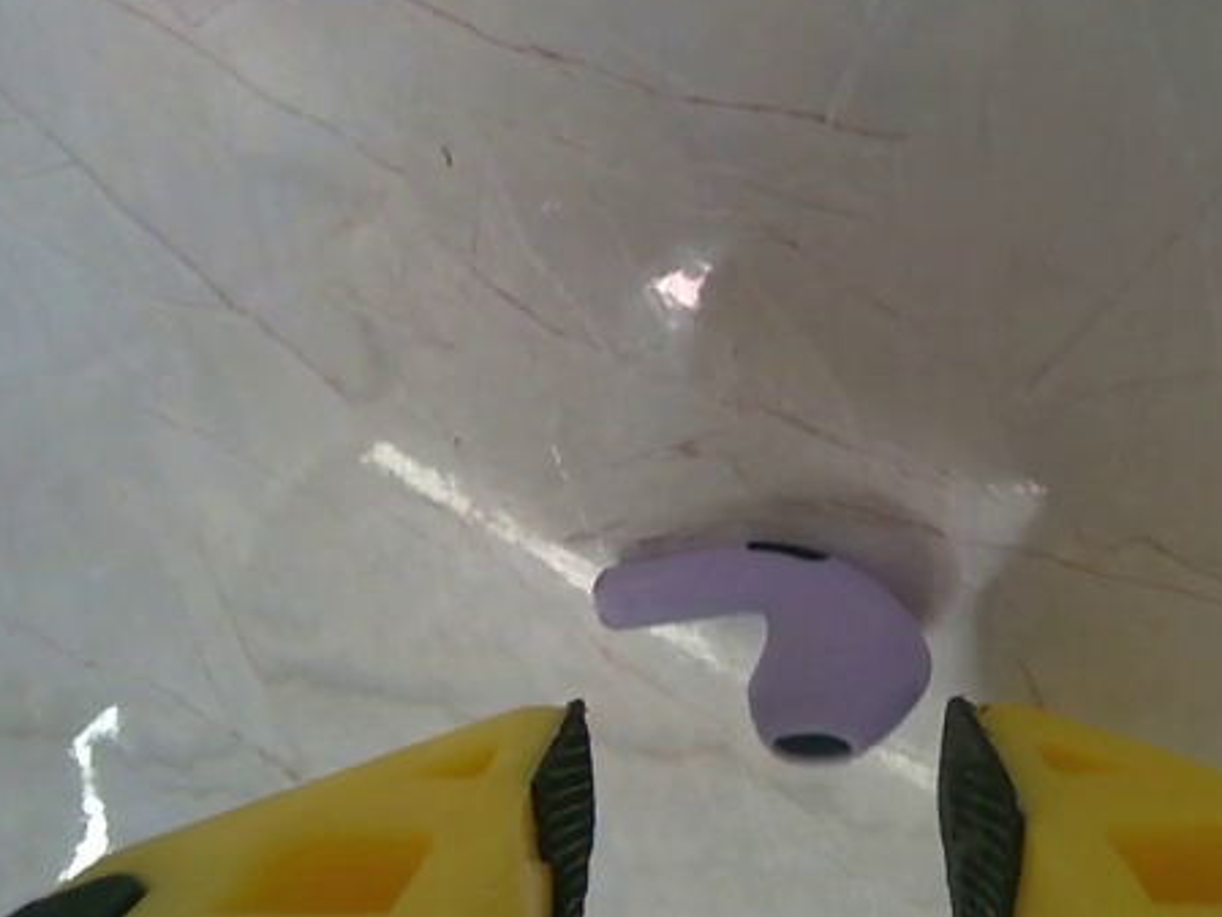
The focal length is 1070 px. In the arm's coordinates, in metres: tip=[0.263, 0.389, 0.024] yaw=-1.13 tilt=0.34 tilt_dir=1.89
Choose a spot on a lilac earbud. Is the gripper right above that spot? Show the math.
Lilac earbud: at (842, 673)
Where the gripper would land: (802, 678)
Offset right in the image ≈ 0.006 m
Offset up in the image ≈ 0.011 m
Image right, in the arm's axes = (cos(yaw), sin(yaw)) = (cos(-1.13), sin(-1.13)) = (0.427, -0.904)
Image up, in the arm's axes = (-sin(yaw), cos(yaw)) = (0.904, 0.427)
Move = offset right · image right + offset up · image up = 0.006 · (0.427, -0.904) + 0.011 · (0.904, 0.427) = (0.013, -0.001) m
Goal = tip + move = (0.263, 0.389) + (0.013, -0.001) = (0.276, 0.388) m
Length of the move = √(0.013² + (-0.001)²) = 0.013 m
Lined up (within 0.02 m)? 0.013 < 0.02, so yes
